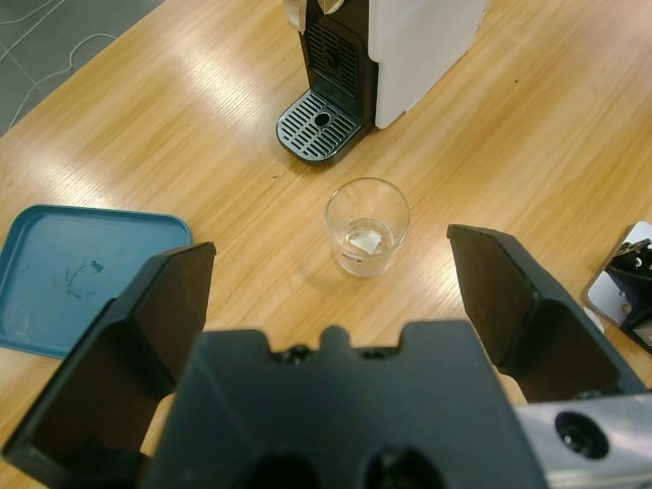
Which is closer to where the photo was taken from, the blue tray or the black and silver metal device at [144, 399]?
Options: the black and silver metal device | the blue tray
the black and silver metal device
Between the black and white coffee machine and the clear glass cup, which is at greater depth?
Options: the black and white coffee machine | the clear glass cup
the clear glass cup
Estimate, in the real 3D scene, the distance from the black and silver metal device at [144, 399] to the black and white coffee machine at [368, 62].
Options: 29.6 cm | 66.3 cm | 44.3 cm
29.6 cm
